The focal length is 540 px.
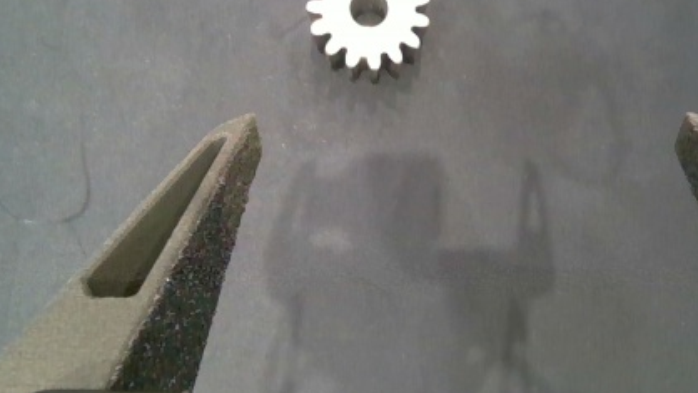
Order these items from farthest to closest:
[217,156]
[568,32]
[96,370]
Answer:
[568,32], [217,156], [96,370]

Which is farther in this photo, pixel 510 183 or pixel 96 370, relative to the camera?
pixel 510 183

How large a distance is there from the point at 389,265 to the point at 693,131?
161 millimetres

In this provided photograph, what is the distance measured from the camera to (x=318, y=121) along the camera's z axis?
250 millimetres

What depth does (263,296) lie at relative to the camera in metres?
0.256

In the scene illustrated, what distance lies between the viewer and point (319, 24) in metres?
0.219

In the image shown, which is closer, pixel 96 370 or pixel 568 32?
pixel 96 370

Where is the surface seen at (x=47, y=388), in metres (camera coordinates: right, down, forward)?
(-0.035, 0.023, 0.071)

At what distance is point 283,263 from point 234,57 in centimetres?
9.6

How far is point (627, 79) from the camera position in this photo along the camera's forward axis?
0.799 feet

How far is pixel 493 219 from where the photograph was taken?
0.250m

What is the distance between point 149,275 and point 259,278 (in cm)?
17.2

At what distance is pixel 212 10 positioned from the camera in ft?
0.815

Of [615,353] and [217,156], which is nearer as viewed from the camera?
[217,156]

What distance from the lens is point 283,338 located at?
0.257 m

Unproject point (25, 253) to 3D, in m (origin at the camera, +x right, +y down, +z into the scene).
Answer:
(-0.140, 0.024, 0.258)

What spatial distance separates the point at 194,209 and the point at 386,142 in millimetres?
160

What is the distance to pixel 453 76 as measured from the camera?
247 millimetres

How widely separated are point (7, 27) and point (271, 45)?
0.374 feet

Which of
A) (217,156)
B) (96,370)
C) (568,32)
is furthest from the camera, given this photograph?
(568,32)

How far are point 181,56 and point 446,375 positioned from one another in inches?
7.47

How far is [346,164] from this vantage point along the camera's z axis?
251 mm

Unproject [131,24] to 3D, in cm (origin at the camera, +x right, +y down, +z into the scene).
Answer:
(-9.6, -7.7, 25.0)
